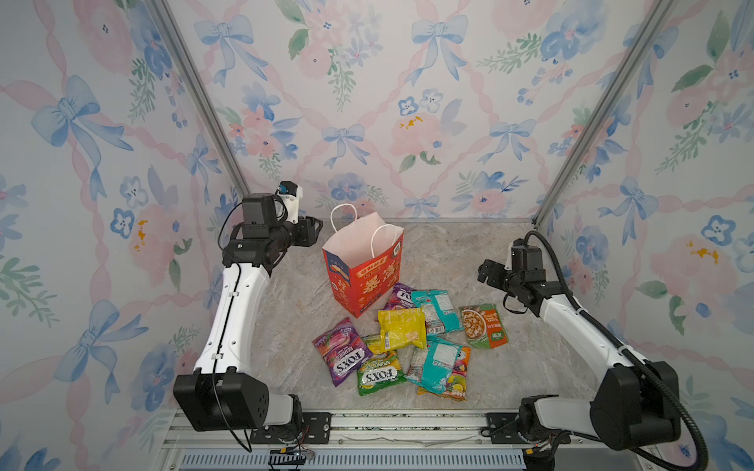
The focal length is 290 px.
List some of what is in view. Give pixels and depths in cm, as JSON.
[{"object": "yellow snack packet", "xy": [399, 327], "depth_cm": 87.2}, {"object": "green orange soup packet", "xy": [482, 325], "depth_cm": 93.3}, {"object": "green Fox's spring tea bag", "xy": [379, 371], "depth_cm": 82.4}]
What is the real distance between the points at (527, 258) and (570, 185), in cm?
60.7
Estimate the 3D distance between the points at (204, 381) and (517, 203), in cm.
119.8
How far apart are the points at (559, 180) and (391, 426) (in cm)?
101.2
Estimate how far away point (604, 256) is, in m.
0.902
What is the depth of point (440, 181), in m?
1.130
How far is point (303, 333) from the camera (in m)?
0.920
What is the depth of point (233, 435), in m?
0.388
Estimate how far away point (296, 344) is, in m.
0.900
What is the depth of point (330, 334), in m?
0.890
